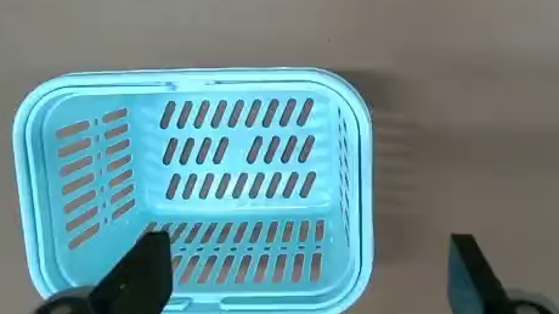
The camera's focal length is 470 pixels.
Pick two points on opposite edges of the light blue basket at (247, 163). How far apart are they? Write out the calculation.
Real span ~ 32.3 cm
Opposite edges: (19, 197), (370, 193)
Span in pixels = sqrt((370 - 19)**2 + (197 - 193)**2) = 351 px
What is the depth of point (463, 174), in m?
0.602
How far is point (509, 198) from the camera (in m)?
0.604
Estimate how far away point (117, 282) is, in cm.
11.0
